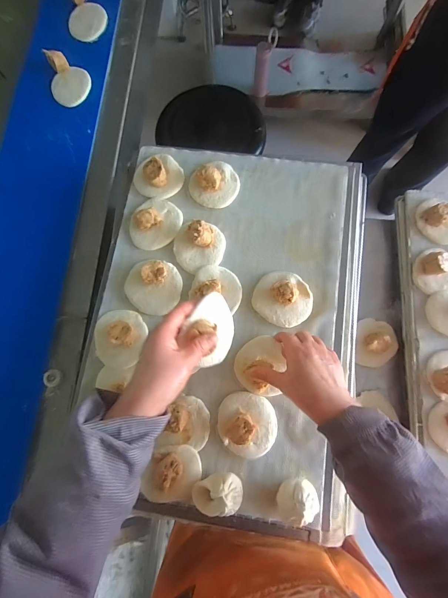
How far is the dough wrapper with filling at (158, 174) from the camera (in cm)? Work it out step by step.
Edges: (133, 177), (184, 177)
Physical size: about 9.2 cm
Apparent size = 184 - 133 = 51 px
Focal length: about 290 px
Distance from the camera = focal length * physical size / apparent size = 290 * 9.2 / 51 = 52.3 cm
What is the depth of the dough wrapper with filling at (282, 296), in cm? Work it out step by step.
Edges: (251, 300), (313, 300)
Physical size: about 10.0 cm
Apparent size = 313 - 251 = 62 px
Distance from the camera = focal length * physical size / apparent size = 290 * 10.0 / 62 = 46.8 cm
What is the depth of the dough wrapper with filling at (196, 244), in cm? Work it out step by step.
Edges: (193, 219), (193, 274)
Physical size: about 9.3 cm
Apparent size = 274 - 219 = 55 px
Distance from the camera = focal length * physical size / apparent size = 290 * 9.3 / 55 = 49.0 cm
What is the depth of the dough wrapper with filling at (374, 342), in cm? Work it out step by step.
Edges: (373, 319), (373, 367)
Physical size: about 9.2 cm
Apparent size = 367 - 319 = 48 px
Distance from the camera = focal length * physical size / apparent size = 290 * 9.2 / 48 = 55.6 cm
